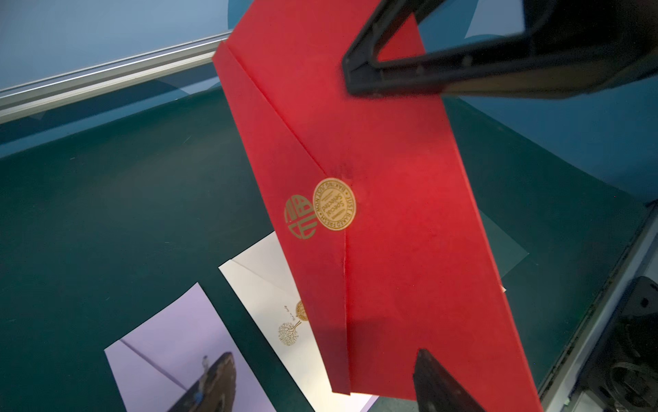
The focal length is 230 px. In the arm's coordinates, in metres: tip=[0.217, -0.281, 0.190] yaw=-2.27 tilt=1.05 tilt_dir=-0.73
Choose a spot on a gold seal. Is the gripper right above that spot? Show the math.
Gold seal: pixel (333, 204)
Where the gripper would land: (315, 373)
Error right in the picture ≈ 0.004 m
Error up in the picture ≈ 0.068 m
Picture right, in the arm's axes = (cos(yaw), sin(yaw)) = (cos(-2.27), sin(-2.27)) = (-0.644, -0.765)
Picture up, in the arm's axes = (-sin(yaw), cos(yaw)) = (0.765, -0.644)
Move = error right × picture right + error up × picture up = 0.004 × (-0.644, -0.765) + 0.068 × (0.765, -0.644) = (0.049, -0.047) m
Target = tip + move = (0.217, -0.281) + (0.049, -0.047) = (0.266, -0.328) m
Distance to move = √(0.049² + (-0.047)²) = 0.068 m
Lined up (within 0.02 m)? 0.068 ≥ 0.02, so no
